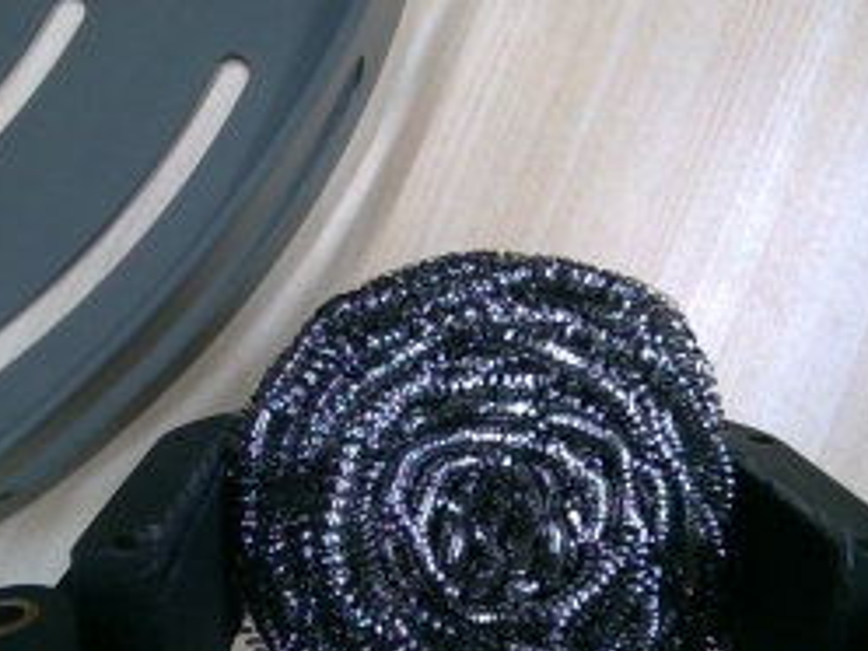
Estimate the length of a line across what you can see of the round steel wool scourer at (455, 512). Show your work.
Actual span ≈ 5.5 cm
Endpoints: (239, 512), (726, 512)
Span in the image = 726 - 239 = 487 px
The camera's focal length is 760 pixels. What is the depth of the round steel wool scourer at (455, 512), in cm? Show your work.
Distance = focal length × actual span / span in the image = 760 × 5.5 / 487 = 8.6 cm
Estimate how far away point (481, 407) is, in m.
0.081
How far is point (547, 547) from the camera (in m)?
0.082
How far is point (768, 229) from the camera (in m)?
0.176
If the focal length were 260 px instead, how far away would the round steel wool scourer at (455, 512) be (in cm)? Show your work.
Distance = focal length × actual span / span in the image = 260 × 5.5 / 487 = 2.9 cm
